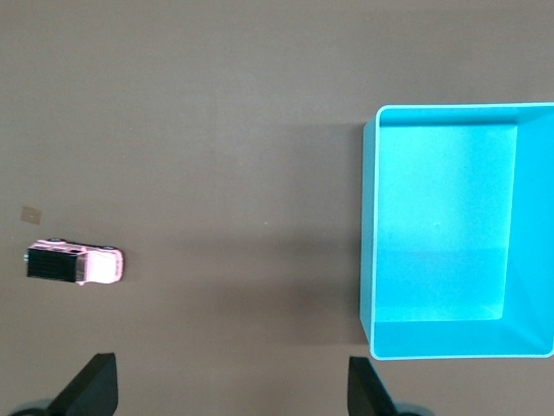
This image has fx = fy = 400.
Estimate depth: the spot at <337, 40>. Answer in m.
approx. 0.559 m
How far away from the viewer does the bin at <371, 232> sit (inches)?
approx. 19.8 in
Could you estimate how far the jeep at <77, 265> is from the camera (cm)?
approx. 51.0 cm
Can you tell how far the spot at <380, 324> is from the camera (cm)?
approx. 59.5 cm
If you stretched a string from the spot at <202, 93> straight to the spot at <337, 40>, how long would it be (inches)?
approx. 8.0 in
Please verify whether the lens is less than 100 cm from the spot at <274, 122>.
yes
